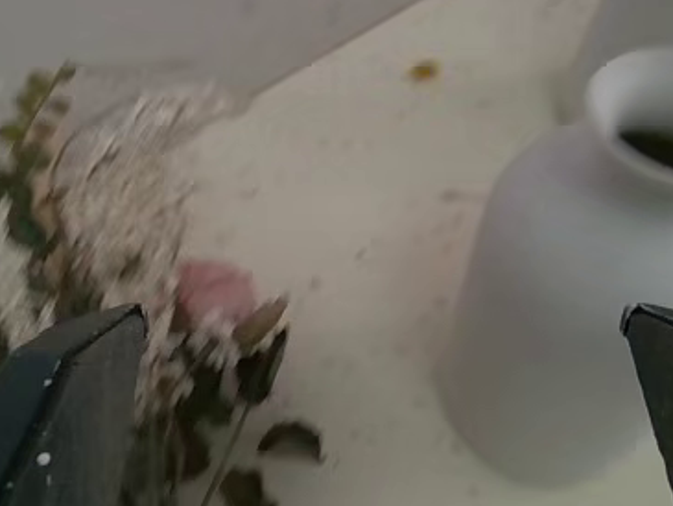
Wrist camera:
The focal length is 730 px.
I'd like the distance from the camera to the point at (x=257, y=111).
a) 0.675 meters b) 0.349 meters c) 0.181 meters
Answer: b) 0.349 meters
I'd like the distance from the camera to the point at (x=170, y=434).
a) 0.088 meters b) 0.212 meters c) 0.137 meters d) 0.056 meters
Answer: b) 0.212 meters
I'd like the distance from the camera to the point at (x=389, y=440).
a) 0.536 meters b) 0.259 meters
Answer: b) 0.259 meters
